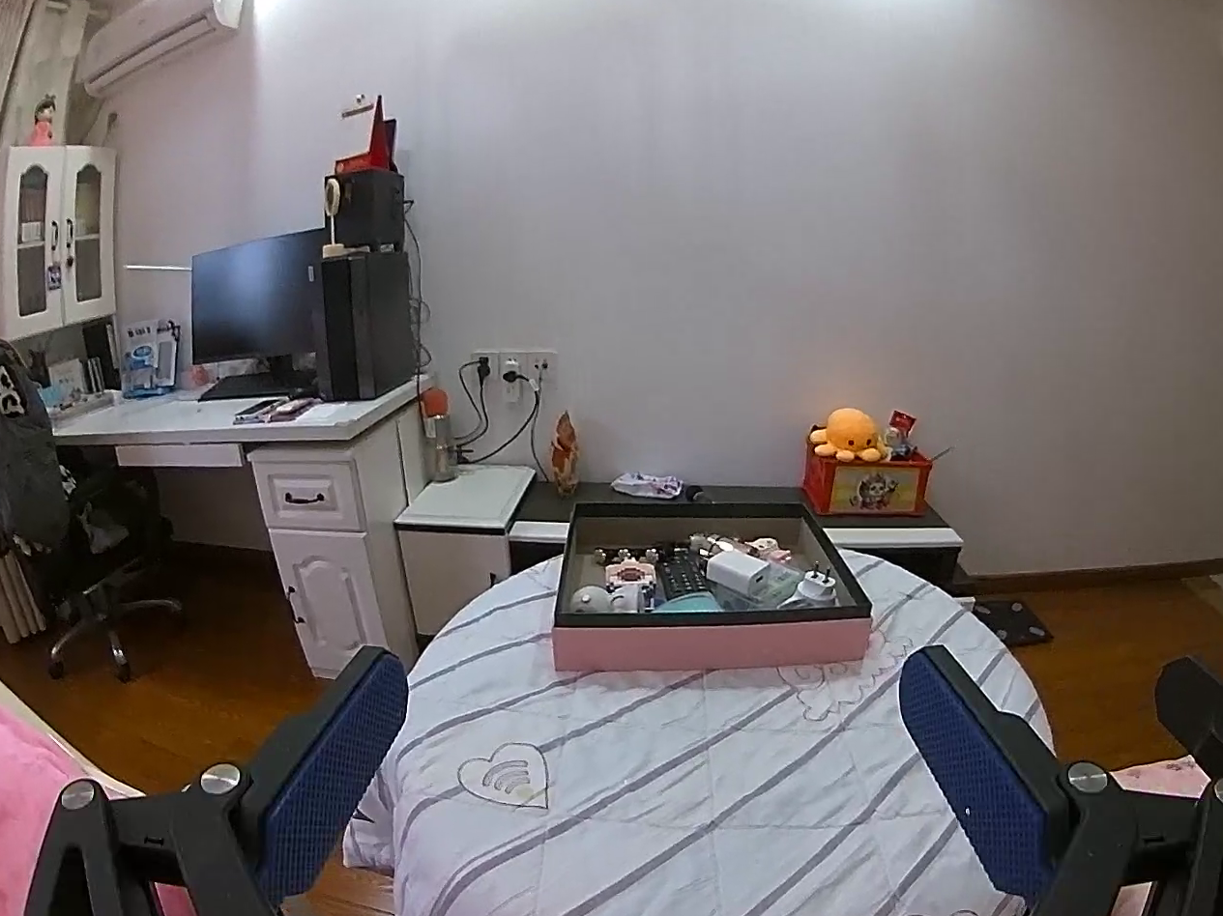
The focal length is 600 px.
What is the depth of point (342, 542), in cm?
127.2
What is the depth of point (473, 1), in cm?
129.1
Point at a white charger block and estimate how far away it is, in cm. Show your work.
Pixel: (729, 568)
Edges: (708, 561), (765, 582)
Size in the image = sqrt((765 - 708)**2 + (582 - 561)**2) = 61 px
Physical size ~ 5.9 cm
Distance = focal length * physical size / size in the image = 600 * 5.9 / 61 = 58.0 cm
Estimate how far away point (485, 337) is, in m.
1.65
